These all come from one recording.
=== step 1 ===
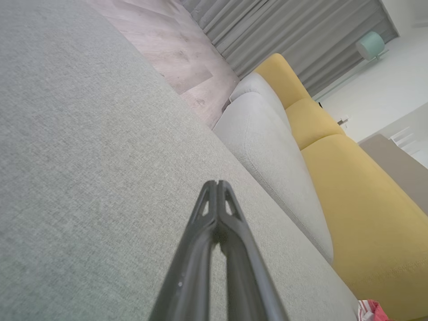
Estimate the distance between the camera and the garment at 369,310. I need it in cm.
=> 42
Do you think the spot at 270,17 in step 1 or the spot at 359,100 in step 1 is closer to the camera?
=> spot at 359,100 in step 1
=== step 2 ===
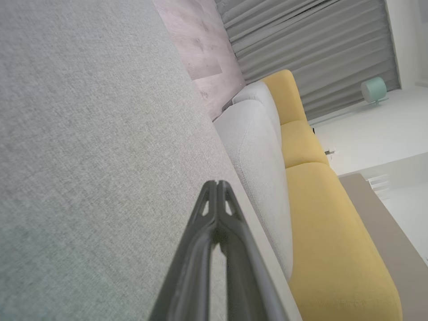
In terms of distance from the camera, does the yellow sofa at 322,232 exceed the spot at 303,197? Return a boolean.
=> False
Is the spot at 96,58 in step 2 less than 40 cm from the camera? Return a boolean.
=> True
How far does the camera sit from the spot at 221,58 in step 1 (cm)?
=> 321
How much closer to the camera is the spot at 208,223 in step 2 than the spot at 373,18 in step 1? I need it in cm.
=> 280
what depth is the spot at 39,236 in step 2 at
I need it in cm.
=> 10
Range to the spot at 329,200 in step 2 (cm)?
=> 117
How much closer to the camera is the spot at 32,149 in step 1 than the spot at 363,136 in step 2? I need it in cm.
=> 215
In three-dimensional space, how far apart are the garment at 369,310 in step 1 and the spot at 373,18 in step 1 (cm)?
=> 378
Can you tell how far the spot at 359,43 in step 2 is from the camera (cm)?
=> 299
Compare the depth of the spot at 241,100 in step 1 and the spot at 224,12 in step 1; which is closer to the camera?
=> spot at 241,100 in step 1
